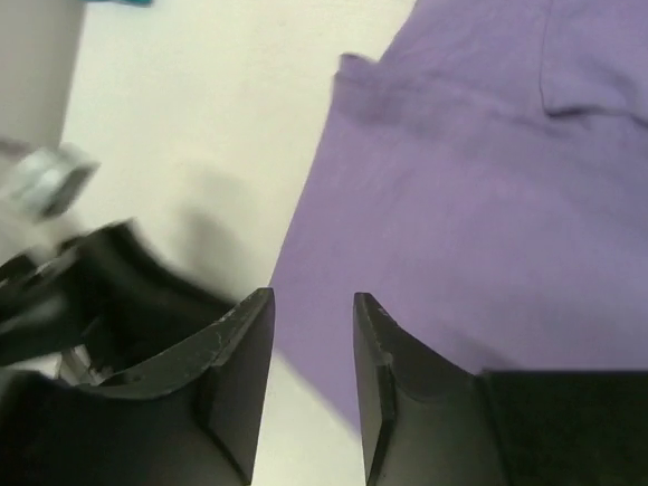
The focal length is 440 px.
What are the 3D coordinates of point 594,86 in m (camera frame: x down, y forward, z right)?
(-0.073, 0.202, 0.126)

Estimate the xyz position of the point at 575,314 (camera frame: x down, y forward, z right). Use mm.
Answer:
(34, 202, 119)

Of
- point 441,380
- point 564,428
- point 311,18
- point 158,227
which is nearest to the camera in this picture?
point 564,428

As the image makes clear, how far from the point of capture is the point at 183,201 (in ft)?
1.38

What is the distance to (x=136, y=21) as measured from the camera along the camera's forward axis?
494mm

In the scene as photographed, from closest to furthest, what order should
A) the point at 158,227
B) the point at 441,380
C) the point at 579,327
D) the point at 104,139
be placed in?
the point at 441,380
the point at 579,327
the point at 158,227
the point at 104,139

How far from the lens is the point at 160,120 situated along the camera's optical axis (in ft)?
1.49

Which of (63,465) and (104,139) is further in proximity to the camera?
(104,139)

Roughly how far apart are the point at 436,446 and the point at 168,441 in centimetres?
3.6

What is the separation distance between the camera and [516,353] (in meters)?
0.22

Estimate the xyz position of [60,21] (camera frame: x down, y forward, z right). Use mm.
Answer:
(-293, 586, -348)

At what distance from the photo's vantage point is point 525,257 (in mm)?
217

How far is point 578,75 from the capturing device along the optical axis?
0.677 feet

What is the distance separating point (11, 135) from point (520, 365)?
695 millimetres

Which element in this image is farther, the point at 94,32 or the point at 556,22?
the point at 94,32

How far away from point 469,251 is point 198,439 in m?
0.19

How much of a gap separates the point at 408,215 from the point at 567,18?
0.410 feet

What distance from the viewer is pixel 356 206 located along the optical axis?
11.30 inches

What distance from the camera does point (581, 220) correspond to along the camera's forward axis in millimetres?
202

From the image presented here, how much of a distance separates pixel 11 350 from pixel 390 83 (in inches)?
12.00

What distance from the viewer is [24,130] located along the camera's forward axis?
617 mm

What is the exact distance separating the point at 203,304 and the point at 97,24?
0.46 meters

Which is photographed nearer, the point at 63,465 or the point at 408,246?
the point at 63,465
